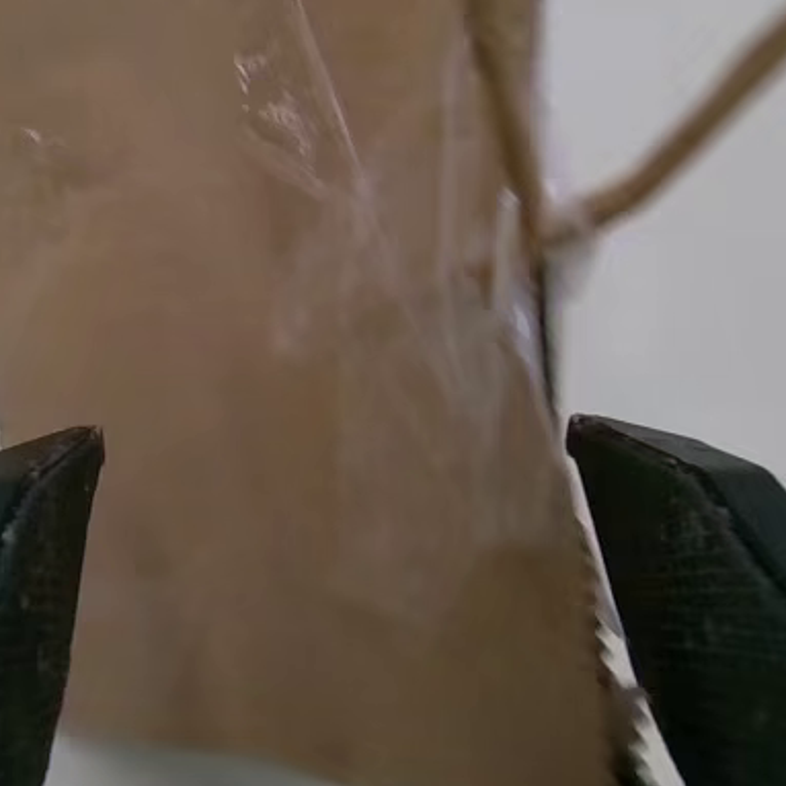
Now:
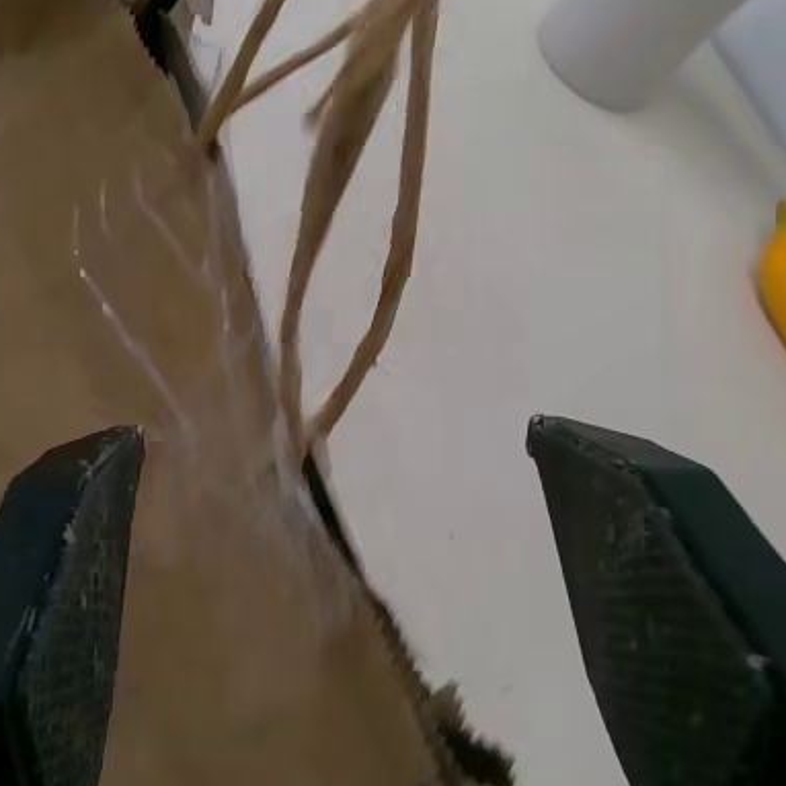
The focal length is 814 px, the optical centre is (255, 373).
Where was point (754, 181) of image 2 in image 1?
out of view
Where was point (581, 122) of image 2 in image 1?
out of view
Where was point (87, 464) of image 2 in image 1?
on the gripper
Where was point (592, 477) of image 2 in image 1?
on the gripper
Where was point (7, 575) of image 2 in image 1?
on the gripper
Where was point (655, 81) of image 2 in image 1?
out of view
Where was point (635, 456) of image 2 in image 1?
on the gripper
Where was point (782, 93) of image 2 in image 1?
out of view
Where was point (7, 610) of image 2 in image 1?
on the gripper
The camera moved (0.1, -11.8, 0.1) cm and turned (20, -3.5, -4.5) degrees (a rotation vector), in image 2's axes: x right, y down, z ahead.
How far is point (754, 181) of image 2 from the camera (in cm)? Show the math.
In image 1: out of view, so can't triangulate
Depth by eye ≈ 52.3 cm
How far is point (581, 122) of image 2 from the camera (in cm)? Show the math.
In image 1: out of view, so can't triangulate
Depth by eye ≈ 47.4 cm
